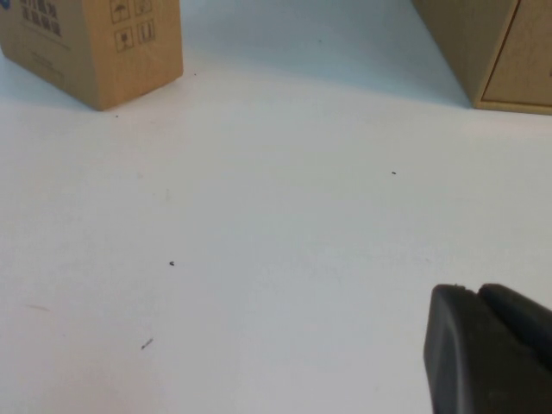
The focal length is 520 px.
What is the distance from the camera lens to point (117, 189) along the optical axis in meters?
0.34

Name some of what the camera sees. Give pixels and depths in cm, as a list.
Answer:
- brown carton (94, 42): 36.6 cm

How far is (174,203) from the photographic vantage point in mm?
328

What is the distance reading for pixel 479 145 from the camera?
39.4 cm

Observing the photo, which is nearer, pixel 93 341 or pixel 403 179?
pixel 93 341

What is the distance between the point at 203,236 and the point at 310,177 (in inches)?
3.60

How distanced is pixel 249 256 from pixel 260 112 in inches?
6.36

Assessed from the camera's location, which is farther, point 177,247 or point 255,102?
point 255,102

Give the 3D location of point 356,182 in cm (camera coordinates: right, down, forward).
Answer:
(5.8, -2.1, 35.3)

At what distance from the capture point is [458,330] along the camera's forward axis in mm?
95

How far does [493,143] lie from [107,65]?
0.960ft

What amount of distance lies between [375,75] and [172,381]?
34.2 cm

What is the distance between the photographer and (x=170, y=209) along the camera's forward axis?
1.061ft

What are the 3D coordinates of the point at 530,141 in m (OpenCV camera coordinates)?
(0.199, -0.056, 0.402)

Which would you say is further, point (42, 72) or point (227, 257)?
point (42, 72)

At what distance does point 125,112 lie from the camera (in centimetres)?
40.7

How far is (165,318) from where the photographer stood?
26.1cm

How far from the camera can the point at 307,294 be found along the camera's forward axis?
0.28 metres
